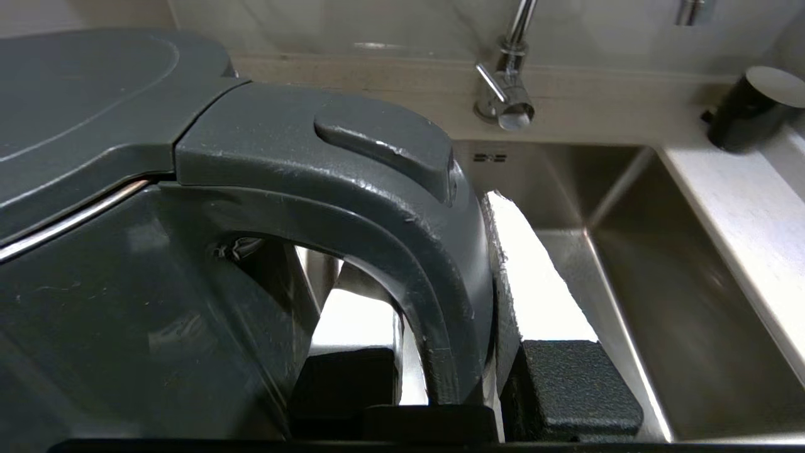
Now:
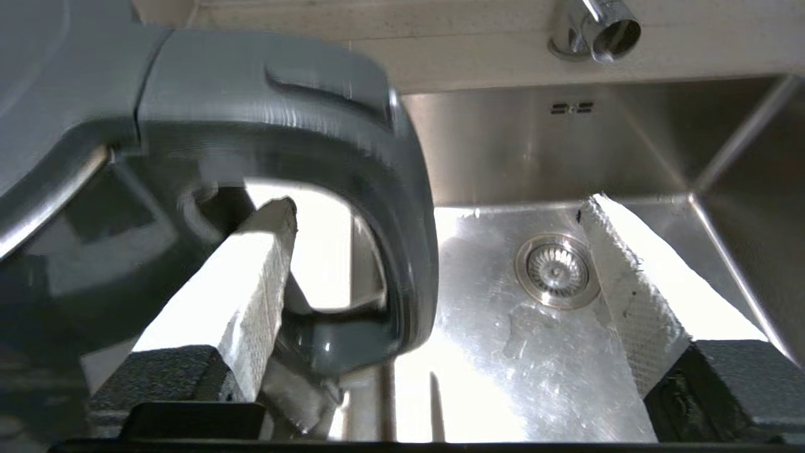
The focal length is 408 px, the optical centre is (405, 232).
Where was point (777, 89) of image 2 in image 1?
[639, 155]
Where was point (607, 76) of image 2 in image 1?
[515, 137]
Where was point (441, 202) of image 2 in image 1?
hidden
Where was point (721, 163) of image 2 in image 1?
[606, 206]
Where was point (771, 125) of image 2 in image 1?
[637, 181]
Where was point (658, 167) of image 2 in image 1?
[559, 206]
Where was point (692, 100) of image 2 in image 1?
[580, 159]
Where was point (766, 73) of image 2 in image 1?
[630, 144]
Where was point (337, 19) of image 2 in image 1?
[304, 71]
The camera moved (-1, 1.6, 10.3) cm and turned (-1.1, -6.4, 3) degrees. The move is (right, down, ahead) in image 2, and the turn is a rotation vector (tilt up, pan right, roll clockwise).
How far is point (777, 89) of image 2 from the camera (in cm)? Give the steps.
Match in image 1: (639, 155)
Lens distortion: small
With the camera's turn undone = (639, 155) rotated by (1.1, 6.4, -3) degrees = (700, 126)
Shift in x = 700 - 777 = -77 px
Pixels from centre = 700 - 405 = 295 px
Depth = (focal length × move right - pixels from centre × move ahead) / shift = (408 × (-1) - 295 × 10.3) / (-77) = (-408 - 3038.5) / (-77) = -3446.5 / (-77) = 44.8 cm
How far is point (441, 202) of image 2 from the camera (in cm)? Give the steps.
Match in image 1: hidden, so can't triangulate
Depth by eye ≈ 56.2 cm
